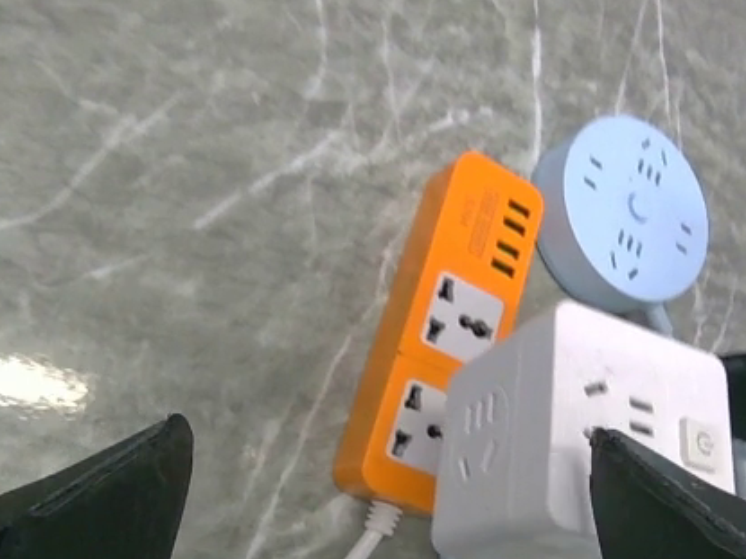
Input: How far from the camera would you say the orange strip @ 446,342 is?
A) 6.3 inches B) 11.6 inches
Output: B
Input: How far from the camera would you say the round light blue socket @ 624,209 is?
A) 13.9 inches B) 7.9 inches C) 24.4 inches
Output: A
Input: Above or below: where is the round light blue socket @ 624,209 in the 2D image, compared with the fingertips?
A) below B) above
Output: B
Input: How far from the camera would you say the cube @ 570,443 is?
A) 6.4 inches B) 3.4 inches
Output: A
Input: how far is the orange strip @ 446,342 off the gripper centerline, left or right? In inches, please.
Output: 0.7 inches right
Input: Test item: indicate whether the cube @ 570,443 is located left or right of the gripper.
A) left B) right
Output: B
